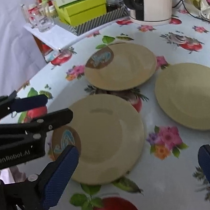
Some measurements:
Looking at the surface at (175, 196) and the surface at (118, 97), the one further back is the surface at (118, 97).
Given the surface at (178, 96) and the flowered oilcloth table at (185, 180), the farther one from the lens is the surface at (178, 96).
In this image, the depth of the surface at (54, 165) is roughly 0.088 m.
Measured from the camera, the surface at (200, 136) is 0.185 m away.
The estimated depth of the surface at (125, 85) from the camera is 0.259 m.
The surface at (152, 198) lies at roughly 0.158 m from the camera.
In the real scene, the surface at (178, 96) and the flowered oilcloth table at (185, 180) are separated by 0.138 m, point to point.
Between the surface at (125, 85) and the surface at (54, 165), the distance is 0.198 m.
